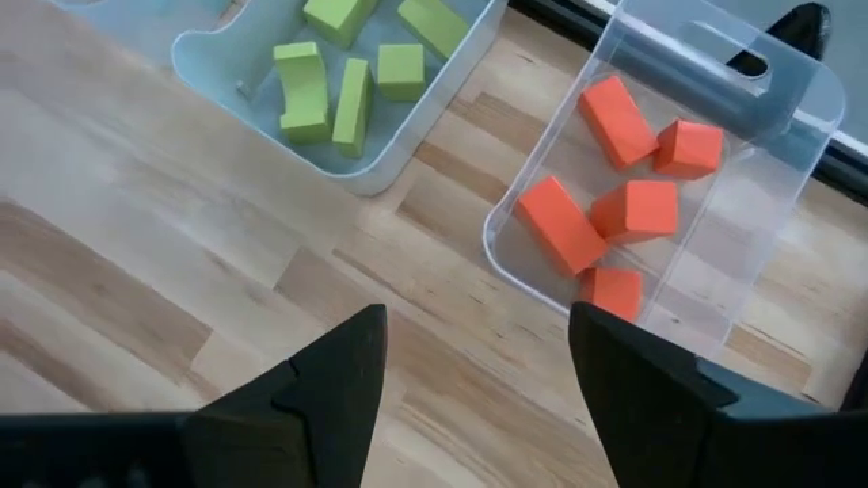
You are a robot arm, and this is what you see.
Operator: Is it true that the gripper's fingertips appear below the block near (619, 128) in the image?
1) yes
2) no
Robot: 1)
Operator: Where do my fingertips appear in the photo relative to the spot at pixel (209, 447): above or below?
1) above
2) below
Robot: 1)
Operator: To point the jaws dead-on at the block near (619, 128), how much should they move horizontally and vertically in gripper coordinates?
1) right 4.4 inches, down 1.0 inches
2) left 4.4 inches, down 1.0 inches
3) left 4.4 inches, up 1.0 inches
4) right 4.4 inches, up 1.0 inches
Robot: 4)
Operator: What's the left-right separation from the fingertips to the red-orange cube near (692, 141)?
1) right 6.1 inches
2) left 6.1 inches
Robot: 1)
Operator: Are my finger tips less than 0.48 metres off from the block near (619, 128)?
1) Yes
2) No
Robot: 1)
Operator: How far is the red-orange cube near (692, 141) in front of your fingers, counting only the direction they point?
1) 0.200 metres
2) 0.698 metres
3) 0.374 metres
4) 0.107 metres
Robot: 1)
